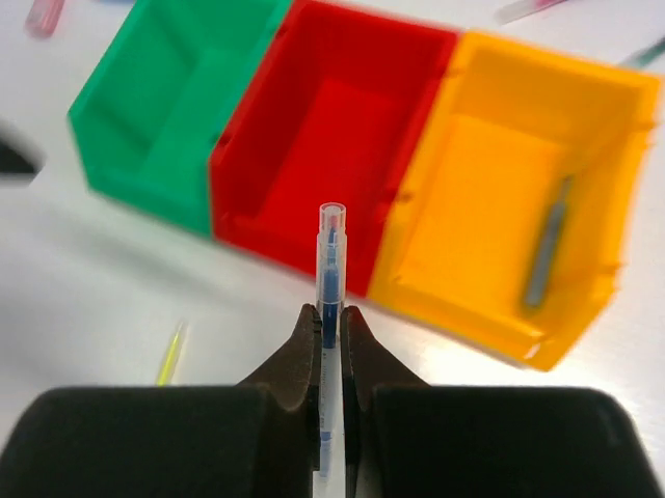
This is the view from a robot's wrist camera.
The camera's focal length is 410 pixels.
From this photo, how wide is the yellow bin (cm)? Digits only.
11.8
Which is closer to where the photo was taken from, the pink marker seen at (x=40, y=25) or the yellow bin?
yellow bin
Okay, and how long is the yellow bin (cm)? Digits only.
18.1
Please estimate how far the pink marker seen at (x=40, y=25) lies from the yellow bin seen at (x=525, y=118). (Unit: cm) Digits only.
47.4
